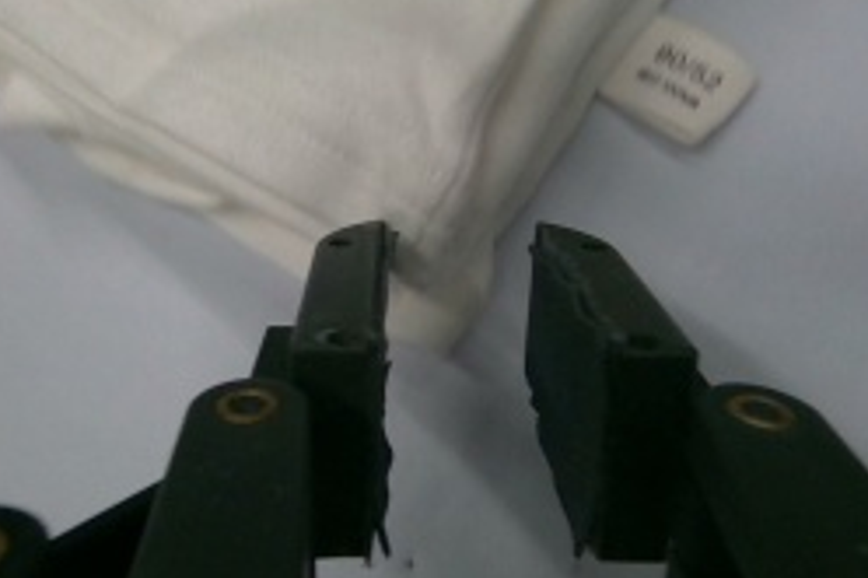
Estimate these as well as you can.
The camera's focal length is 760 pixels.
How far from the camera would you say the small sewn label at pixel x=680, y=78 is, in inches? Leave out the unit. 5.4
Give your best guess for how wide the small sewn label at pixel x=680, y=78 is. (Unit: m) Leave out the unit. 0.021
